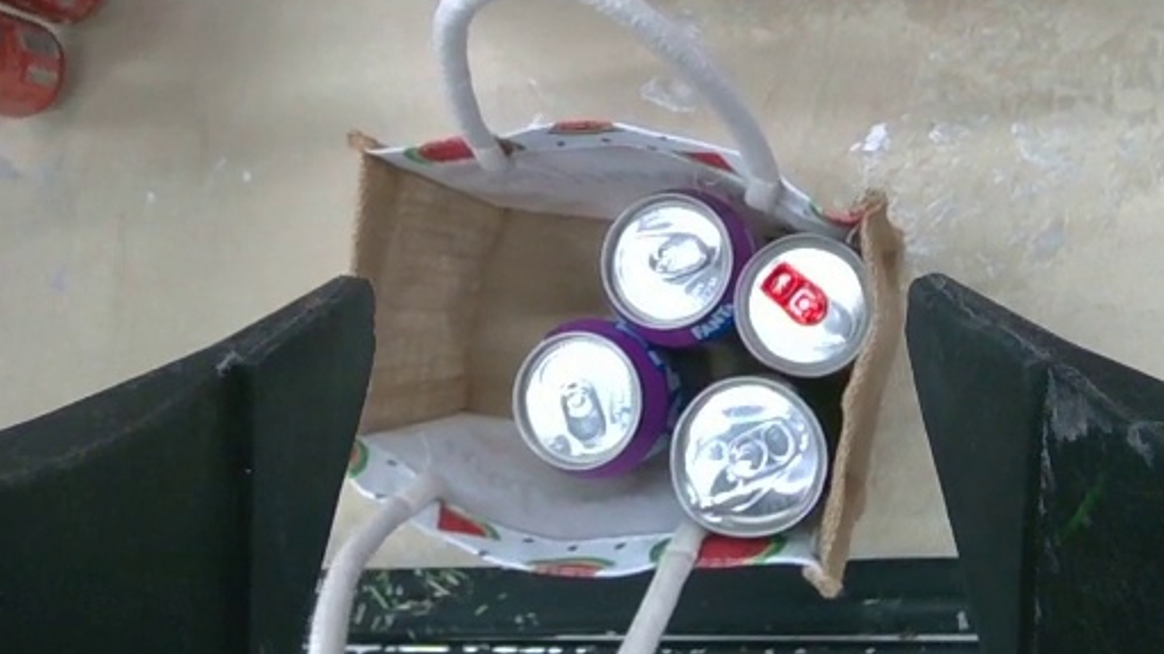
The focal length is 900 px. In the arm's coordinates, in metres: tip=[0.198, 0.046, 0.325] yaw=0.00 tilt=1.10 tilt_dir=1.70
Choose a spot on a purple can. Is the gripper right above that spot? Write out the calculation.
Purple can: pixel (597, 397)
Going straight down, the gripper lands at: (772, 335)
Offset right in the image ~ -0.071 m
Offset up in the image ~ -0.023 m
Image right, in the arm's axes = (cos(yaw), sin(yaw)) = (cos(0.00), sin(0.00)) = (1.000, 0.000)
Image up, in the arm's axes = (-sin(yaw), cos(yaw)) = (0.000, 1.000)
Move = offset right * image right + offset up * image up = -0.071 * (1.000, 0.000) + (-0.023) * (0.000, 1.000) = (-0.071, -0.023) m
Goal = tip + move = (0.198, 0.046) + (-0.071, -0.023) = (0.127, 0.023) m
Length of the move = sqrt((-0.071)**2 + (-0.023)**2) = 0.075 m
Lined up (within 0.02 m)? 0.075 >= 0.02, so no
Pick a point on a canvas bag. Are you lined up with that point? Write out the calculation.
Canvas bag: pixel (481, 226)
Going straight down, the gripper lands at: (772, 335)
Offset right in the image ~ -0.157 m
Offset up in the image ~ 0.061 m
Image right, in the arm's axes = (cos(yaw), sin(yaw)) = (cos(0.00), sin(0.00)) = (1.000, 0.000)
Image up, in the arm's axes = (-sin(yaw), cos(yaw)) = (0.000, 1.000)
Move = offset right * image right + offset up * image up = -0.157 * (1.000, 0.000) + 0.061 * (0.000, 1.000) = (-0.157, 0.061) m
Goal = tip + move = (0.198, 0.046) + (-0.157, 0.061) = (0.041, 0.107) m
Length of the move = sqrt((-0.157)**2 + 0.061**2) = 0.168 m
Lined up (within 0.02 m)? 0.168 >= 0.02, so no
